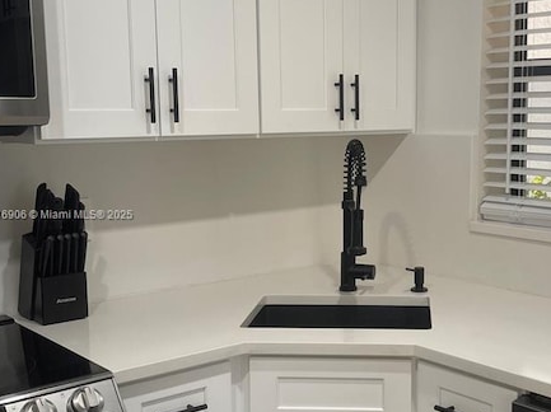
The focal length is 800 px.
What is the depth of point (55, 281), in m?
2.104
